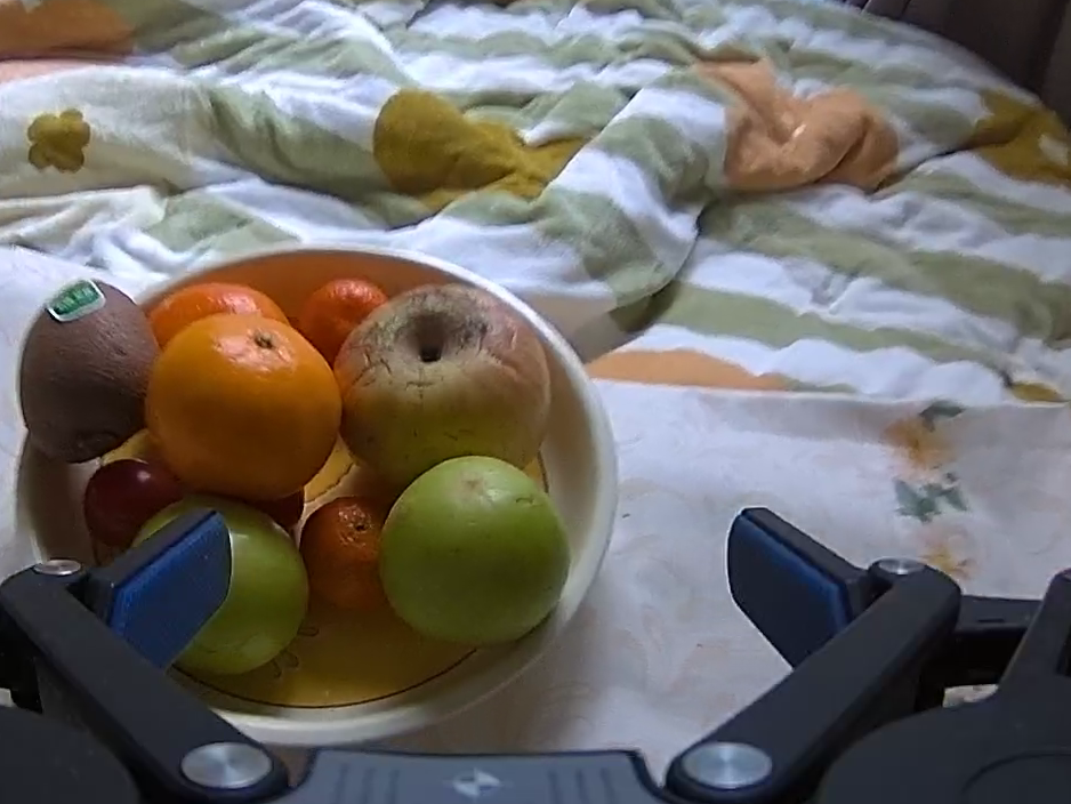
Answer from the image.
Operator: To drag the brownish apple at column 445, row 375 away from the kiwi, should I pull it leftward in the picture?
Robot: no
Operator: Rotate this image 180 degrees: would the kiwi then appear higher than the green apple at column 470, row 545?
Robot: no
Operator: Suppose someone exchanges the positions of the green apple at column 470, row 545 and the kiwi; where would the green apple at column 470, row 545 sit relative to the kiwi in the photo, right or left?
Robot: left
